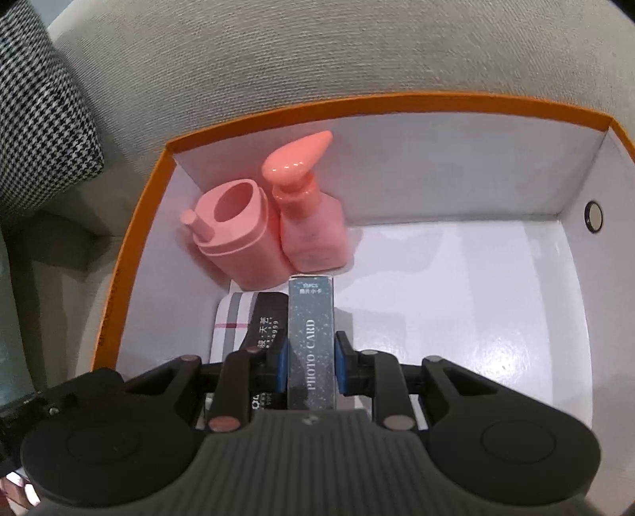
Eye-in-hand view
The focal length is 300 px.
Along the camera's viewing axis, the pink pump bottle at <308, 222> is 0.170 m out.
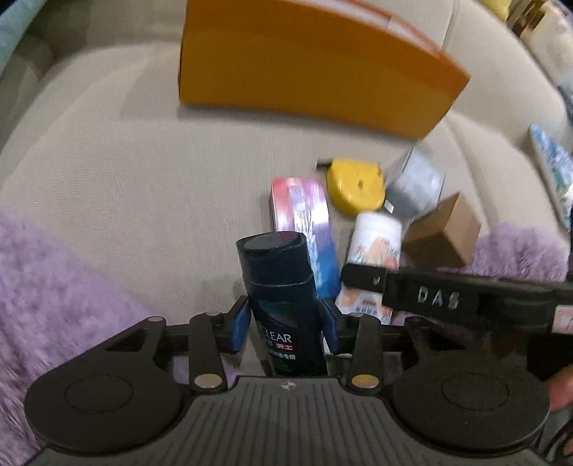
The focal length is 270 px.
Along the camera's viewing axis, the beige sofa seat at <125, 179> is 0.192 m out.
